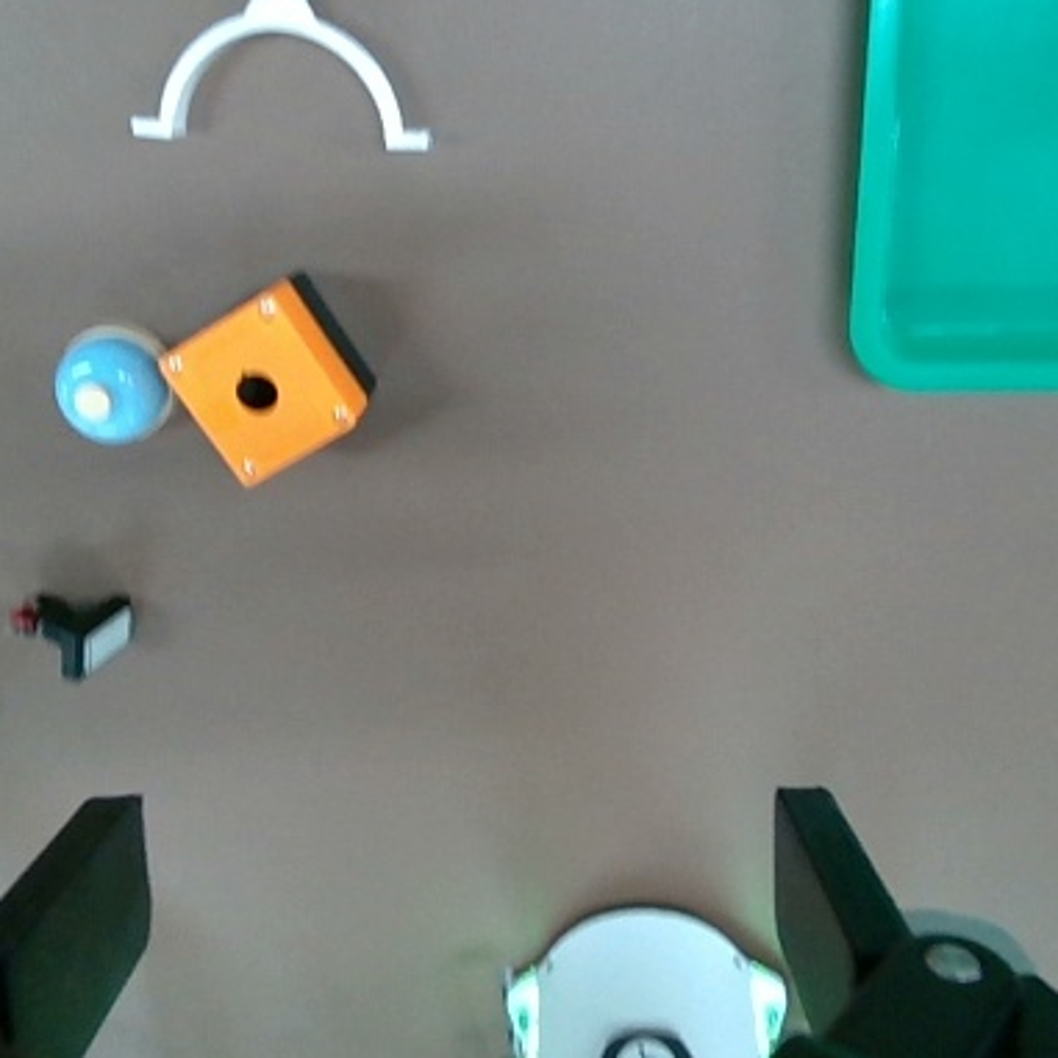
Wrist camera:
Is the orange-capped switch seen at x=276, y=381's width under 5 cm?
No.
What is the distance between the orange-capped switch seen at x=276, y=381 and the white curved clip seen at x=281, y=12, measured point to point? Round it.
18 cm.
